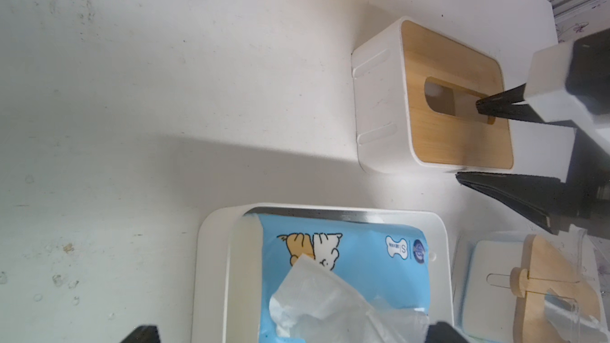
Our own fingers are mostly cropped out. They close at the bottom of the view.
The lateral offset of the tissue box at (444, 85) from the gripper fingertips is 13 cm right.
